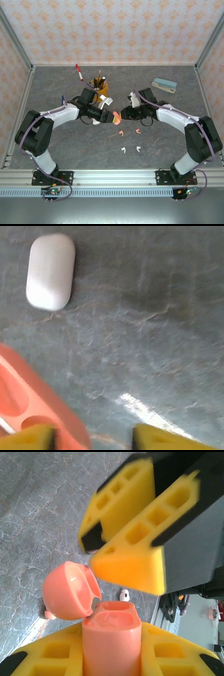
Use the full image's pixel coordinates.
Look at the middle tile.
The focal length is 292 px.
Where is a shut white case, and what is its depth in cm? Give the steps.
Location: (50, 270)
Edges: (46, 309), (54, 233)
Size in the image = √((54 - 46)² + (309 - 233)²) = 76 px
Physical size ≈ 5.8 cm
Distance from the camera = focal length × physical size / size in the image = 292 × 5.8 / 76 = 22.3 cm
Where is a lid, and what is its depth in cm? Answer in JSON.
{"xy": [25, 408], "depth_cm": 9.9}
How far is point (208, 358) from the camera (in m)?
0.16
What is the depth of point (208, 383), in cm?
16.1
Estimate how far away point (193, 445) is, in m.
0.07
